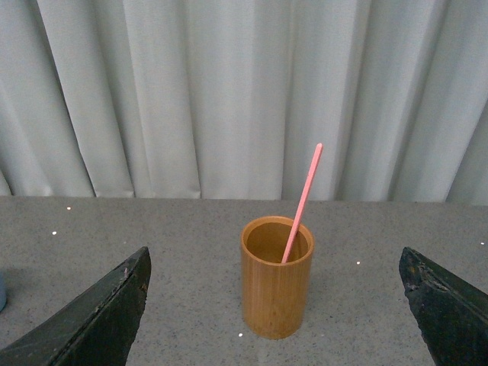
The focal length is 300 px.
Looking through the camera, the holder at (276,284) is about 32 centimeters away.
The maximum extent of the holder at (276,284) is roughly 15 centimeters.
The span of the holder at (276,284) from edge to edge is 7 centimeters.
